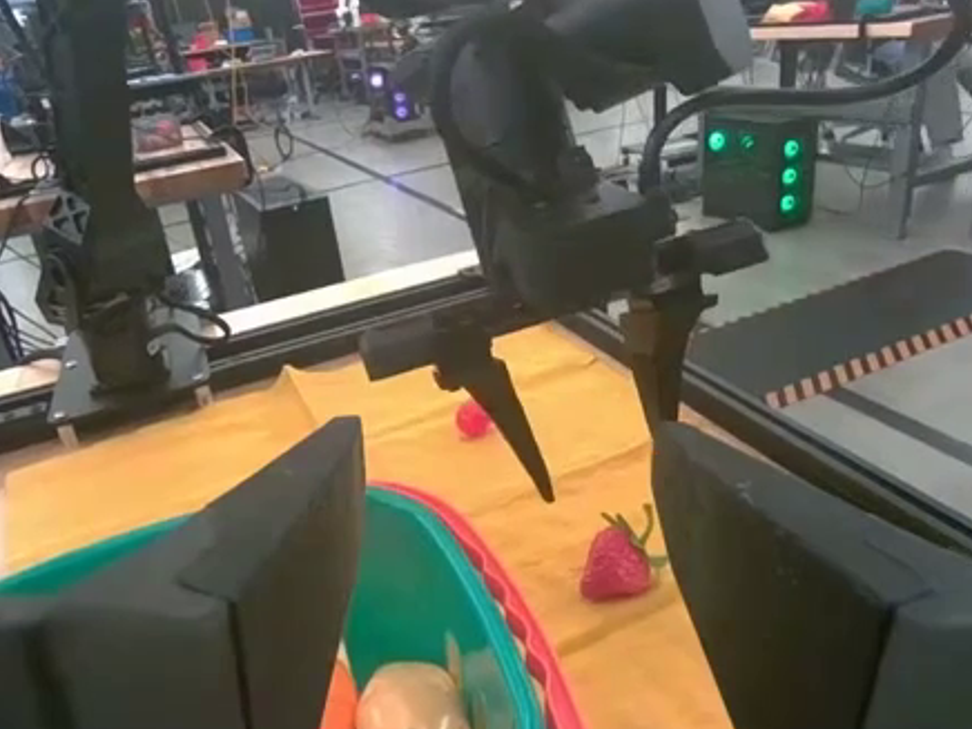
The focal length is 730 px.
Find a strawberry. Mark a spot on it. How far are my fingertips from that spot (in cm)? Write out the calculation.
Where the fingertips would meet: pixel (518, 461), depth ≈ 10.9 cm
Strawberry: pixel (620, 569), depth ≈ 35.0 cm
Ahead = object depth - fingertip depth = 35.0 - 10.9 = 24.1 cm
Right of the fingertips ≈ 7.3 cm
Down from the fingertips ≈ 9.3 cm
Straight-line distance = sqrt(ahead^2 + right^2 + down^2) = sqrt(24.1^2 + 7.3^2 + 9.3^2) = 26.8 cm
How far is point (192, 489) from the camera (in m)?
0.48
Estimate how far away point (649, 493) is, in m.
0.42
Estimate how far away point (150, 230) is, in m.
0.57
